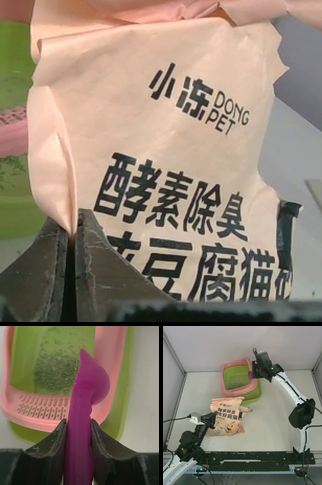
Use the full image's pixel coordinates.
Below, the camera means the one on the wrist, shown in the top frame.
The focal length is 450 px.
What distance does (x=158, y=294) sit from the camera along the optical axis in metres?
0.081

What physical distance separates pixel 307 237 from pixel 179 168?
0.490m

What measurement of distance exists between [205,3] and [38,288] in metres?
0.112

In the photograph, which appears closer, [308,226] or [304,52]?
[308,226]

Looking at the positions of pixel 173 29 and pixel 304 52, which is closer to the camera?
pixel 173 29

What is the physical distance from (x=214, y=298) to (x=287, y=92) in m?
0.871

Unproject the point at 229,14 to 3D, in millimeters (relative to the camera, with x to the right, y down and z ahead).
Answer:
(23, -51, 162)

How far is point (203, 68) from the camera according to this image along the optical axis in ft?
0.528

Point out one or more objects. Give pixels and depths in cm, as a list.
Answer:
- peach bag [177,121]: 15.9 cm

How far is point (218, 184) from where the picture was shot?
0.194 metres

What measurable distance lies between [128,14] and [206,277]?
0.112 metres

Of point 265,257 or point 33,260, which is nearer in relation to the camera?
point 33,260

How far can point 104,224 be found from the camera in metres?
0.145

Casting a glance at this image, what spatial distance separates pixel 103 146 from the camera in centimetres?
13.6

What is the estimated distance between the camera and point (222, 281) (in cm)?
19.8

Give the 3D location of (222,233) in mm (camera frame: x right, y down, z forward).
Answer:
(25, 31, 202)

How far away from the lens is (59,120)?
0.388 ft

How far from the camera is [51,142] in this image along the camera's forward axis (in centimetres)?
11.6
